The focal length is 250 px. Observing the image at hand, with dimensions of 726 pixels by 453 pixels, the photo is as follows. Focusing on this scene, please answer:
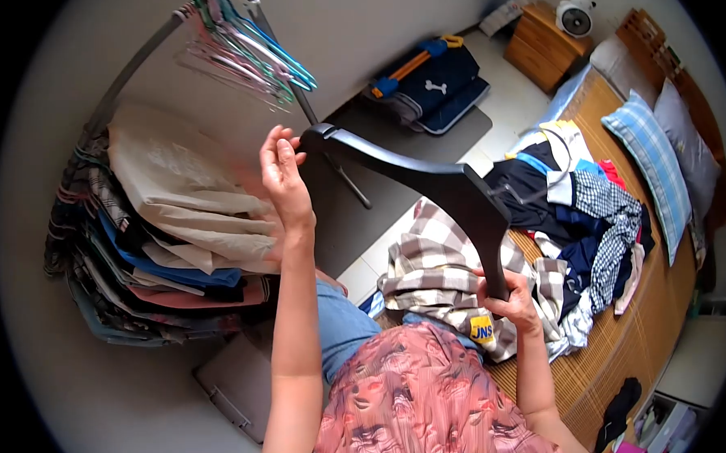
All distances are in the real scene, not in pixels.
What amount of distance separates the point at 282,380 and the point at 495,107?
144.8 centimetres

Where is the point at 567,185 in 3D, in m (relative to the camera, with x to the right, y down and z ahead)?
(0.557, -0.115, 0.507)

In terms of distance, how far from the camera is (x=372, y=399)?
26.3cm

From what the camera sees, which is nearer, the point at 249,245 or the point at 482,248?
the point at 482,248

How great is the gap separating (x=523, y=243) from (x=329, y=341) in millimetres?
538

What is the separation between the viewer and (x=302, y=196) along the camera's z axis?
27.8 cm

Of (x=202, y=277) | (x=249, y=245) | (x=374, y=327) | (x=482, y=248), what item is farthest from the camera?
(x=374, y=327)

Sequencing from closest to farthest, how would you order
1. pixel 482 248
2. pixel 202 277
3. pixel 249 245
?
pixel 482 248 < pixel 202 277 < pixel 249 245

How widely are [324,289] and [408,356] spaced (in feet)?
1.011

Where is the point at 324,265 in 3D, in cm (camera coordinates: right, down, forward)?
(-16.5, 16.7, 105.2)

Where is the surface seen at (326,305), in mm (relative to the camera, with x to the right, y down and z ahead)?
(-88, 187, 570)

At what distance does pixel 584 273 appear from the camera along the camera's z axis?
18.93 inches

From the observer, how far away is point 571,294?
1.557 feet

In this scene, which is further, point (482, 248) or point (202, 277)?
point (202, 277)

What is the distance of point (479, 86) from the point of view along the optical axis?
1.088 meters

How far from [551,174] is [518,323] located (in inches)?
19.08

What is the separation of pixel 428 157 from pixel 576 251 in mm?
841

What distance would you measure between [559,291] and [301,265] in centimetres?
61.3

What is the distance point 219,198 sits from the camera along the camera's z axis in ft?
1.520

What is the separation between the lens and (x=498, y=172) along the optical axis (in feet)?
2.053

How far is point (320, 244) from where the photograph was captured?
1.062 meters

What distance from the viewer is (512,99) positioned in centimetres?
107.9
